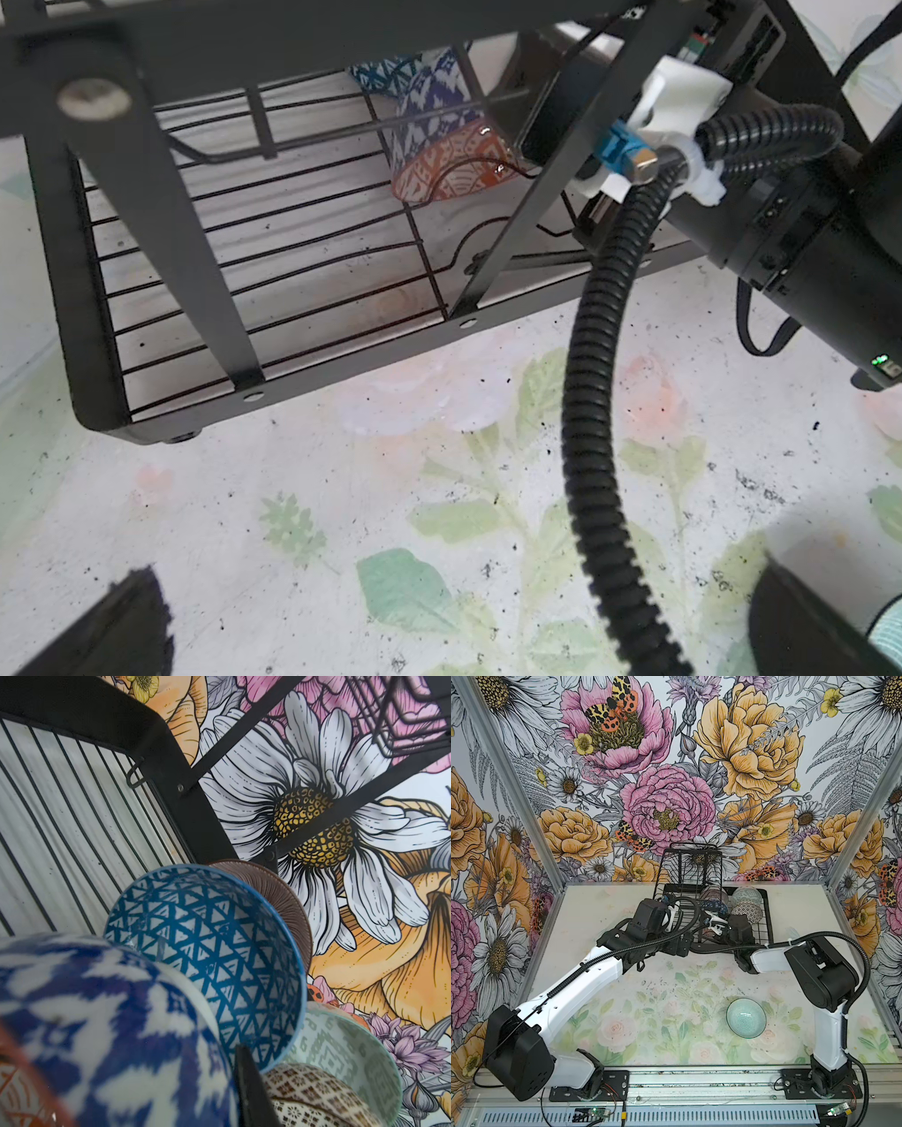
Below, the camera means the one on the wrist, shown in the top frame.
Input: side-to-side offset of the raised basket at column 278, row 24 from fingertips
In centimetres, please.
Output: left by 2.4 centimetres
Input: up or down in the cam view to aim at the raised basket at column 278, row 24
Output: up
